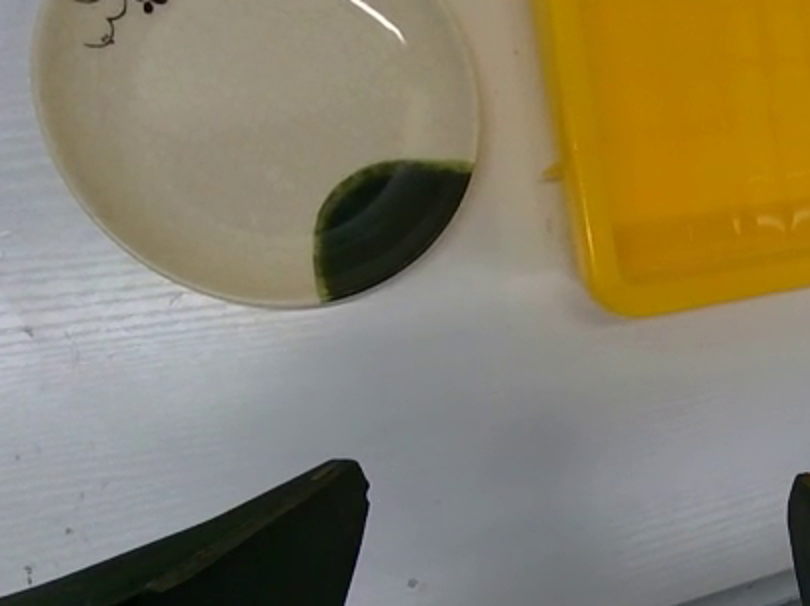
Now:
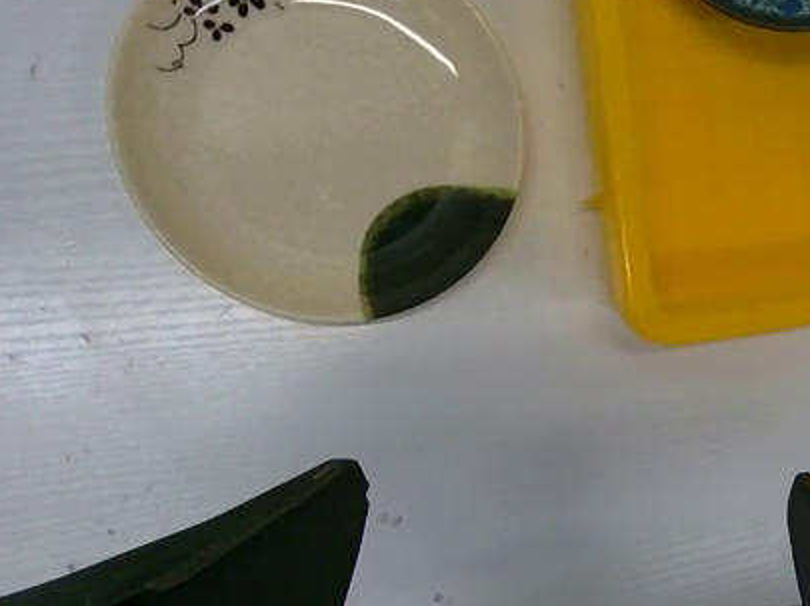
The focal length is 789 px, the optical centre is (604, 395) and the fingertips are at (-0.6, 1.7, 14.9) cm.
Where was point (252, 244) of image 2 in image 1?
[199, 227]
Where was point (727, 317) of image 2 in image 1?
[693, 286]
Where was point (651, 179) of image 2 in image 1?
[612, 146]
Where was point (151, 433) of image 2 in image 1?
[104, 427]
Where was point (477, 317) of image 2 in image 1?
[439, 294]
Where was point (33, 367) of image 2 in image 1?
out of view
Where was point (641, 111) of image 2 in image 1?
[599, 75]
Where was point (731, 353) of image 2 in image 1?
[701, 322]
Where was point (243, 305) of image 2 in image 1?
[192, 291]
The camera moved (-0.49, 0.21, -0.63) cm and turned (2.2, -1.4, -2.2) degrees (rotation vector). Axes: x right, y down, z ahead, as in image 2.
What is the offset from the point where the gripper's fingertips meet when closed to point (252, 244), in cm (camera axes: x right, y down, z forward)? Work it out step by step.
Match in image 1: (199, 227)
Lens distortion: small
Corrected for the turn = (199, 227) rotated by (-2.2, 1.4, 2.2) degrees = (232, 246)
Disparity in x = 232 - 252 = -20 px
Pixels from centre = 232 - 604 = -372 px
Depth = (focal length * move right - pixels from centre * move ahead) / disparity = (789 * (-0.49) - (-372) * (-0.63)) / (-20) = (-386.61 - 234.36) / (-20) = -620.97 / (-20) = 31.0 cm
Right of the camera = (x - centre x) * depth / focal length = (252 - 604) * 31.0 / 789 = -13.8 cm
Down from the camera = (y - centre y) * depth / focal length = (244 - 395) * 31.0 / 789 = -5.9 cm
From the fingertips = (right, down, depth) - fingertips = (-13.8, -5.9, 31.0) - (-0.6, 1.7, 14.9) = (-13.2, -7.6, 16.1) cm
Between the fingers? no
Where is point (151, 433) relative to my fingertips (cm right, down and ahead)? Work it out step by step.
Match in image 1: (104, 427)
Lens distortion: small
Corrected for the turn = (104, 427) rotated by (-2.2, 1.4, 2.2) degrees = (128, 438)
Disparity in x = 128 - 151 = -23 px
Pixels from centre = 128 - 604 = -476 px
Depth = (focal length * move right - pixels from centre * move ahead) / disparity = (789 * (-0.49) - (-476) * (-0.63)) / (-23) = (-386.61 - 299.88) / (-23) = -686.49 / (-23) = 29.8 cm
Right of the camera ≈ -17.3 cm
Down from the camera ≈ 1.4 cm
From the fingertips = (right, down, depth) - fingertips = (-17.3, 1.4, 29.8) - (-0.6, 1.7, 14.9) = (-16.7, -0.3, 14.9) cm
Between the fingers? no
